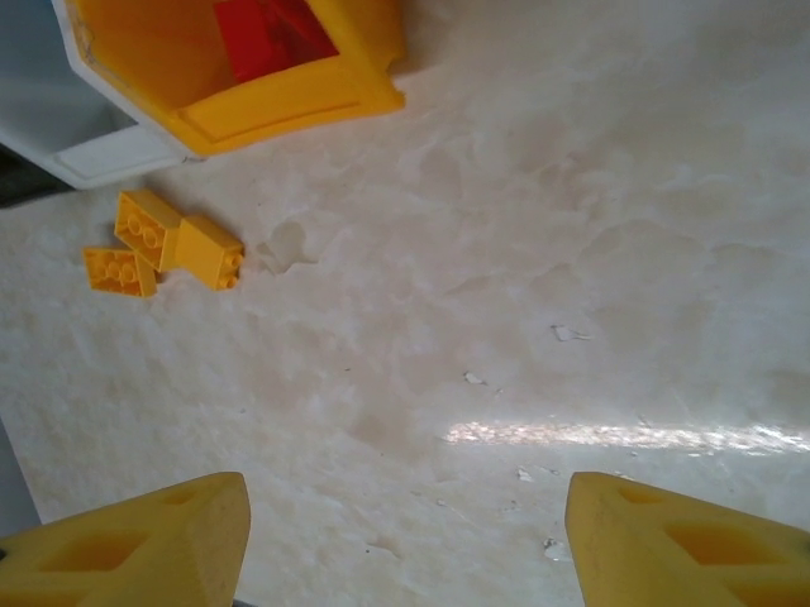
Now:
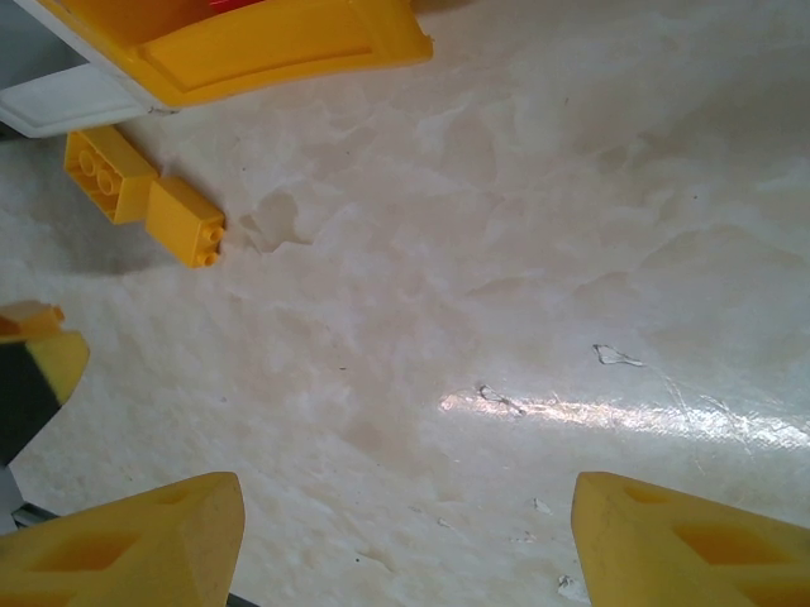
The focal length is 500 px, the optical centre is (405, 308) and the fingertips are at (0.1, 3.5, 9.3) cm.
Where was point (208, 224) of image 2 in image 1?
[229, 252]
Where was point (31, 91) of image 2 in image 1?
[85, 150]
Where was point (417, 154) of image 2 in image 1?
[400, 183]
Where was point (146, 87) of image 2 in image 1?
[182, 141]
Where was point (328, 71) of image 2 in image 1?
[327, 120]
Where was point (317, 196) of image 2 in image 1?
[320, 222]
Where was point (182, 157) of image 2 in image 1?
[207, 198]
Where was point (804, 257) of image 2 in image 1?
[697, 239]
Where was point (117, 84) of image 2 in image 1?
[159, 140]
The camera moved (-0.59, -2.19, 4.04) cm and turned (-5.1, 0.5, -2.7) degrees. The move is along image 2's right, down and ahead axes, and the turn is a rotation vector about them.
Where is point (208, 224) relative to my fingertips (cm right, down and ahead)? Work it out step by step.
In image 1: (229, 252)
Lens distortion: small
Corrected for the turn = (229, 252) rotated by (5.1, -0.5, 2.7) degrees = (225, 198)
Shift in y = 198 - 224 = -26 px
Pixels from centre = 198 - 308 = -110 px
Depth = (focal length * move down - pixels from centre * move ahead) / shift = (500 * (-2.19) - (-110) * 4.04) / (-26) = (-1095 - (-444.4)) / (-26) = -650.6 / (-26) = 25.0 cm
Right of the camera = (x - centre x) * depth / focal length = (208 - 405) * 25.0 / 500 = -9.8 cm
Down from the camera = (y - centre y) * depth / focal length = (224 - 308) * 25.0 / 500 = -4.2 cm
Offset = (right, down, depth) - fingertips = (-9.8, -4.2, 25.0) - (0.1, 3.5, 9.3) = (-9.9, -7.7, 15.7) cm
Would closing now pinch that exact spot? no
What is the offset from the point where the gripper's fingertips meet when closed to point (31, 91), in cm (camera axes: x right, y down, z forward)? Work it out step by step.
In image 1: (85, 150)
Lens distortion: small
Corrected for the turn = (85, 150) rotated by (5.1, -0.5, 2.7) degrees = (77, 83)
Shift in x = 77 - 31 = 46 px
Pixels from centre = 77 - 405 = -328 px
Depth = (focal length * move right - pixels from centre * move ahead) / shift = (500 * (-0.59) - (-328) * 4.04) / 46 = (-295 - (-1325.12)) / 46 = 1030.12 / 46 = 22.4 cm
Right of the camera: about -17.0 cm
Down from the camera: about -9.9 cm
Offset = (right, down, depth) - fingertips = (-17.0, -9.9, 22.4) - (0.1, 3.5, 9.3) = (-17.1, -13.4, 13.1) cm
Would closing now pinch that exact spot? no
